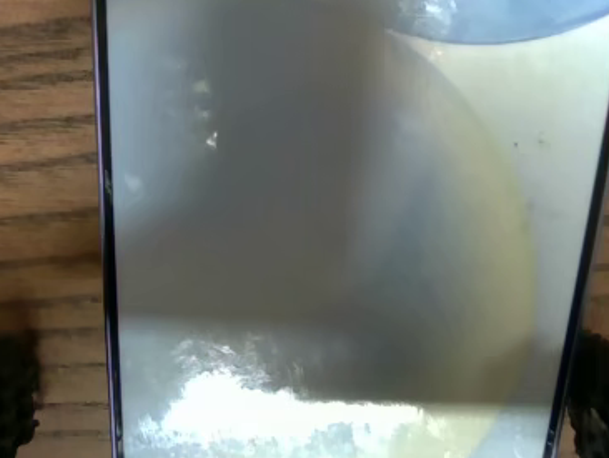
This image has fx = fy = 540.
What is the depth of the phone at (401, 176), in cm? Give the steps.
Actual span ≈ 7.5 cm
Edge pixels: (102, 176), (608, 176)
Apparent span = 608 - 102 = 506 px
Depth = focal length * actual span / apparent span = 540 * 7.5 / 506 = 8.0 cm
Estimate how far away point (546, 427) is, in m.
0.089
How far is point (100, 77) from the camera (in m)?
0.078
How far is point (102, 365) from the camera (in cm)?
9.8
